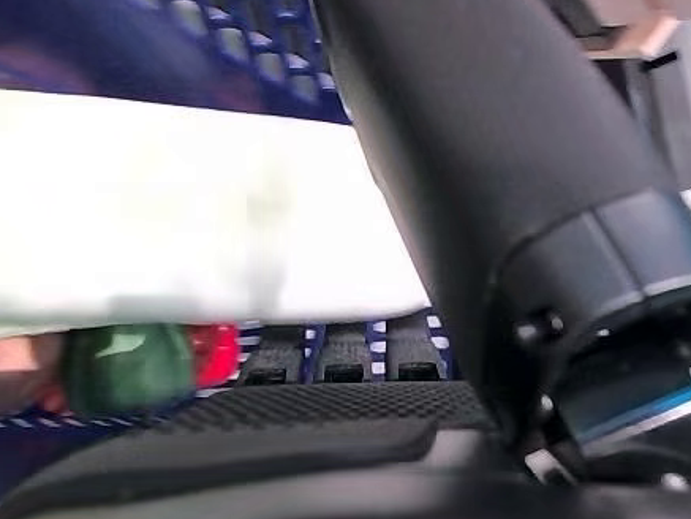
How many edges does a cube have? A cube has twelve edges.
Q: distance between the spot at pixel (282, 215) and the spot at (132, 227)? Approximately 47 mm
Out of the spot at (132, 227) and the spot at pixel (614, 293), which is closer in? The spot at pixel (614, 293)
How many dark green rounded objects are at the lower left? There is one dark green rounded object there.
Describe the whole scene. A large, bright white object stretches across the left and middle of the view, with a blue surface full of slots or holes behind it. Black gripper parts fill much of the right side and the bottom. At the lower left, a dark green rounded object sits beside something red.
